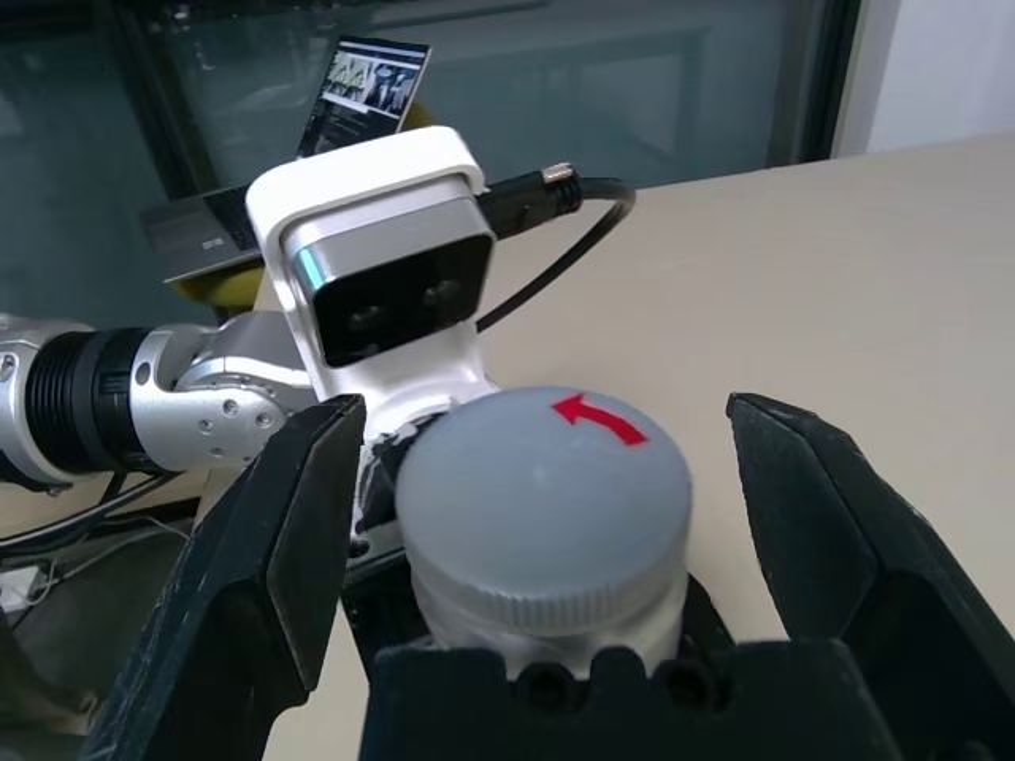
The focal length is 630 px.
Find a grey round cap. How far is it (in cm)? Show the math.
Pixel: (568, 460)
Edge pixels: (398, 511), (690, 511)
Apparent size = 690 - 398 = 292 px
True size: about 5.1 cm
Distance = focal length * true size / apparent size = 630 * 5.1 / 292 = 11.0 cm
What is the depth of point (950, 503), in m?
0.324
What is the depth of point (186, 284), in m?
0.696
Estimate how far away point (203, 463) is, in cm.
23.5
